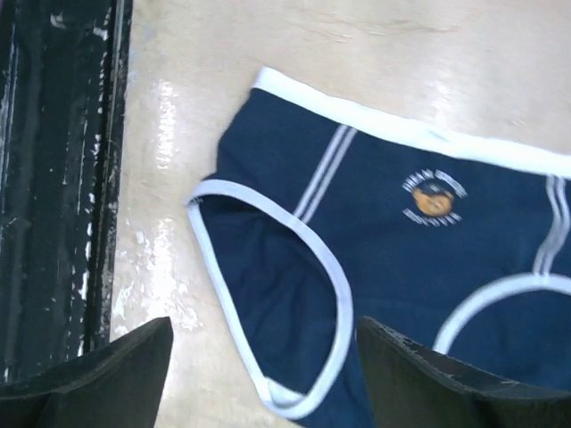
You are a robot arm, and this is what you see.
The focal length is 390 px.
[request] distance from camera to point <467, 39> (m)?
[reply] I'd estimate 0.259 m.
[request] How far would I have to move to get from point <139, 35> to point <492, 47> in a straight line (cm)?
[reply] Roughly 23.4 cm in a straight line.
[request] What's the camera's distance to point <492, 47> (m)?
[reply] 0.259 m or so.
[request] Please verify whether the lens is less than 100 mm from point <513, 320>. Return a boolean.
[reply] false
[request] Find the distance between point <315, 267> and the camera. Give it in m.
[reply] Looks like 0.247 m.
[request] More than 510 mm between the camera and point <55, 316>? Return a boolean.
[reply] false
